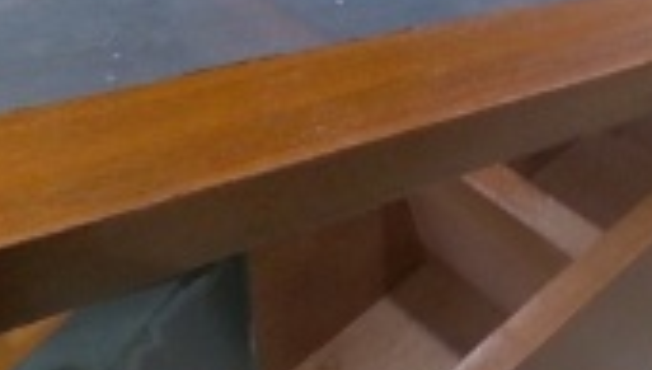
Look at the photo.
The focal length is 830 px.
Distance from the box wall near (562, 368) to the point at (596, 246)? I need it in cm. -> Approximately 2.2 cm.
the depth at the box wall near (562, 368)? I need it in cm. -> Approximately 13.6 cm.
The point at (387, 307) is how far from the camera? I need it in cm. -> Approximately 20.0 cm.
